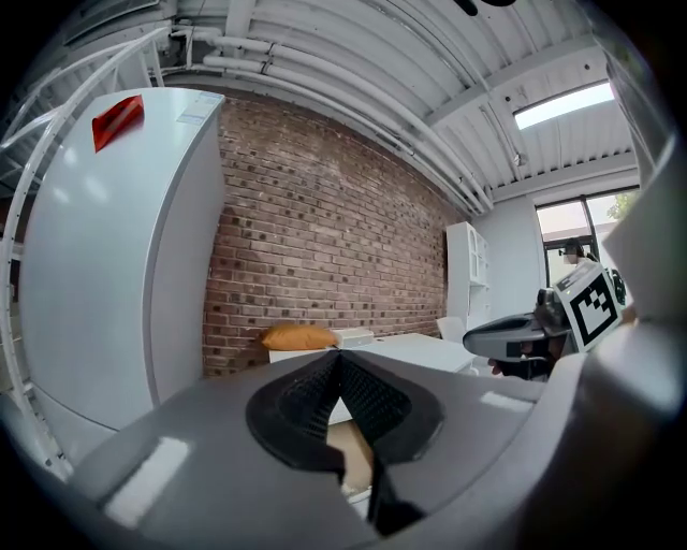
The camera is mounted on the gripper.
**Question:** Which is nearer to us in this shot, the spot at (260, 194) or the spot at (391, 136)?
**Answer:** the spot at (260, 194)

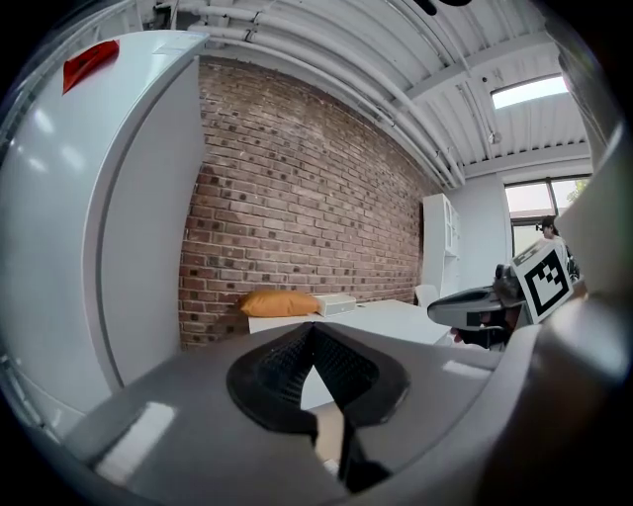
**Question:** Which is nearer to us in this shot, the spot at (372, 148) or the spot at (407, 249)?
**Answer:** the spot at (372, 148)

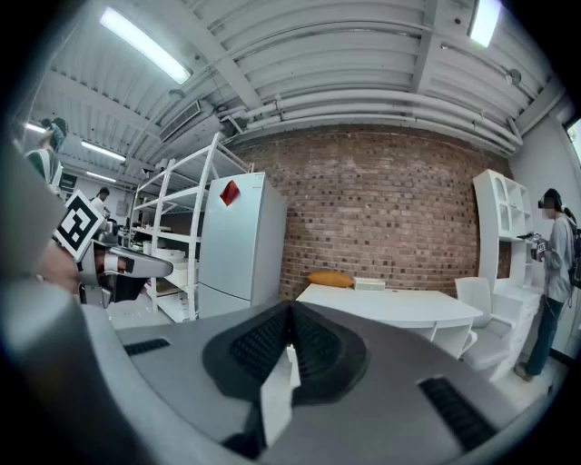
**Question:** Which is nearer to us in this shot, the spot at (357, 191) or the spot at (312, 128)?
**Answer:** the spot at (357, 191)

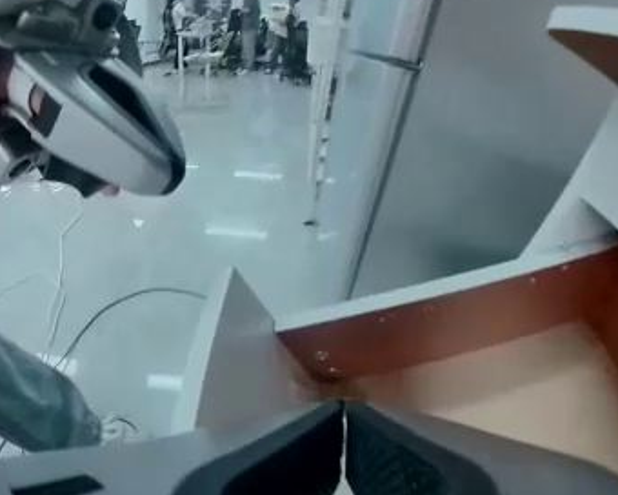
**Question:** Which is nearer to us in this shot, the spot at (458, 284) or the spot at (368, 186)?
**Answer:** the spot at (458, 284)

